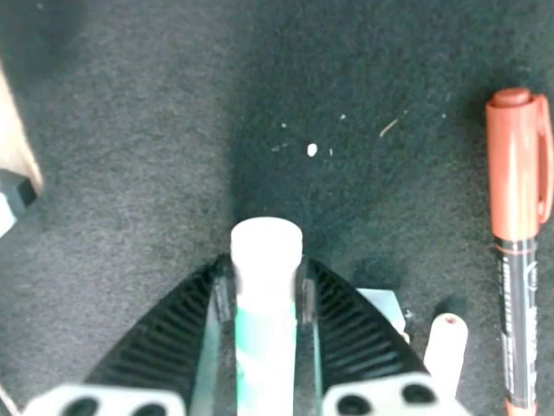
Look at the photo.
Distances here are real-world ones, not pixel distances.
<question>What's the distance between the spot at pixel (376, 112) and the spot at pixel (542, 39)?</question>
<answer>4.8 cm</answer>
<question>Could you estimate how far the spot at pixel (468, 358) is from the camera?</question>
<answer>16.0 cm</answer>
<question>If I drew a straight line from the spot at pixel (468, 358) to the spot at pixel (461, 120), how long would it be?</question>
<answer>9.4 cm</answer>
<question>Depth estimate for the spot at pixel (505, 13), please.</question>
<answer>10.9 cm</answer>
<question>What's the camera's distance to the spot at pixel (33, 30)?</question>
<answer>11.1 cm</answer>
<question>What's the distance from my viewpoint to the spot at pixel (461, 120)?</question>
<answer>12.0 cm</answer>
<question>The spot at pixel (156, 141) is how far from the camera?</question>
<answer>12.3 cm</answer>
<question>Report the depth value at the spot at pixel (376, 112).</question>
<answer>11.9 cm</answer>
